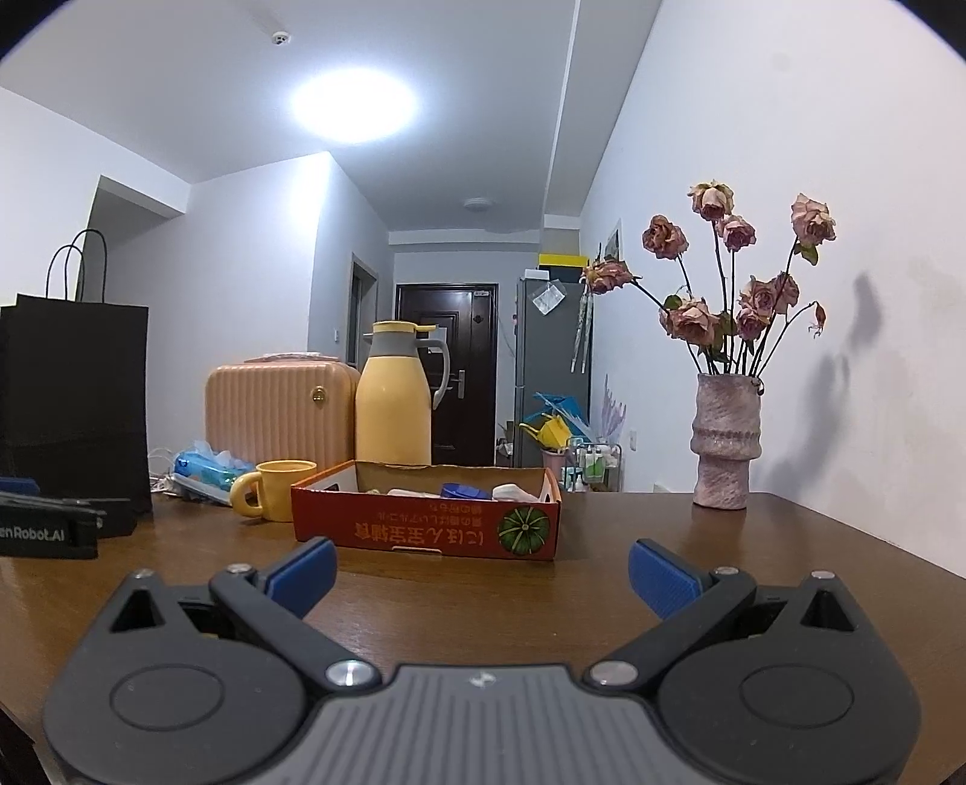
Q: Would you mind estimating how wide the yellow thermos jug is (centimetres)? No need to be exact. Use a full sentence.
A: Measured across, the yellow thermos jug comes to 15 cm.
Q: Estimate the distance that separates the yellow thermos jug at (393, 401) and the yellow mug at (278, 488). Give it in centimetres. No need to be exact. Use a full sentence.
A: The yellow thermos jug and the yellow mug sit about 25 cm from each other.
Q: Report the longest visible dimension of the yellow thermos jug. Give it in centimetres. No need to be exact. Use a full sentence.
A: The maximum extent of the yellow thermos jug is roughly 25 cm.
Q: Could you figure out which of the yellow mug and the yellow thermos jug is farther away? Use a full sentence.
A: Comparing the yellow thermos jug and the yellow mug, the more distant object is the yellow thermos jug.
